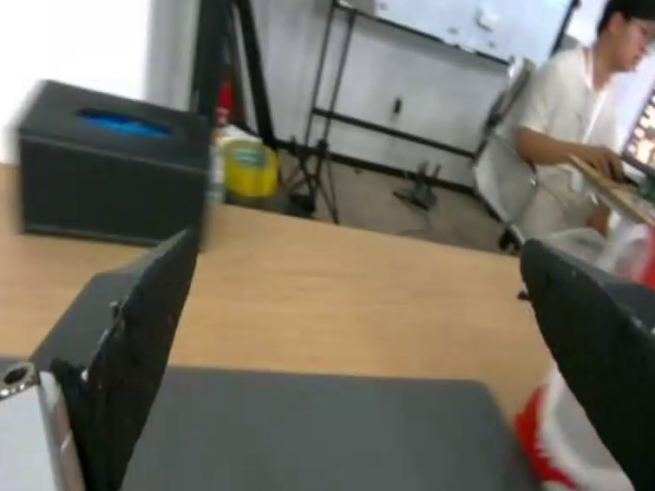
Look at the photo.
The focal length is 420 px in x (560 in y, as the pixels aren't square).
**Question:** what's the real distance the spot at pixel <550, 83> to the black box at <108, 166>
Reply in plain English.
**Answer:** The distance separating the spot at pixel <550, 83> and the black box at <108, 166> is roughly 194 cm.

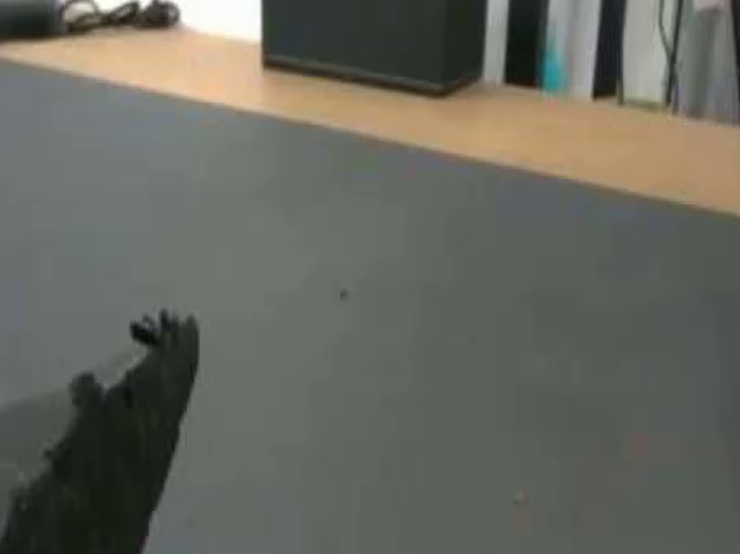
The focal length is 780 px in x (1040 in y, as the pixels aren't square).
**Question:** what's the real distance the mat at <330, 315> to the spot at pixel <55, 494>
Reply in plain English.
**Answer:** The distance separating the mat at <330, 315> and the spot at pixel <55, 494> is roughly 31 cm.

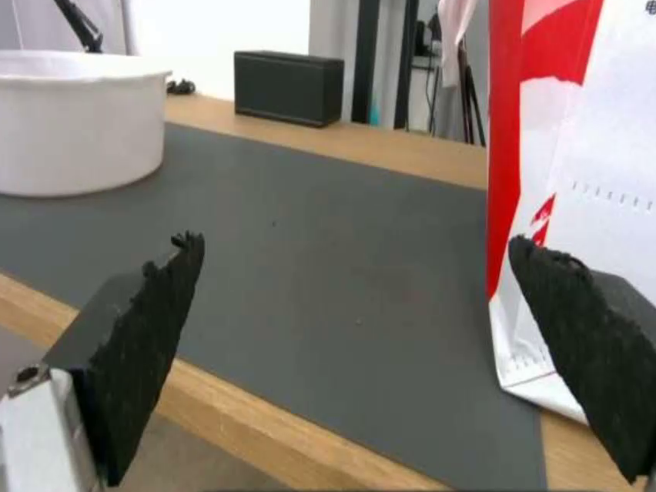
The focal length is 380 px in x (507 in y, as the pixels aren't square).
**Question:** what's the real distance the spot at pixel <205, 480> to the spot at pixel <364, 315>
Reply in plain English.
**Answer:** The distance separating the spot at pixel <205, 480> and the spot at pixel <364, 315> is roughly 106 cm.

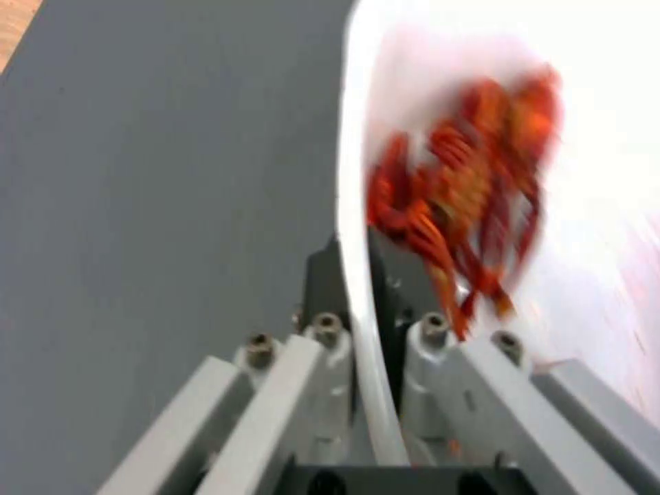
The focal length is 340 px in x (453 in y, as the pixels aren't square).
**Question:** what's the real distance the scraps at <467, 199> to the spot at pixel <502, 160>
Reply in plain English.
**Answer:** The distance separating the scraps at <467, 199> and the spot at pixel <502, 160> is roughly 3 cm.

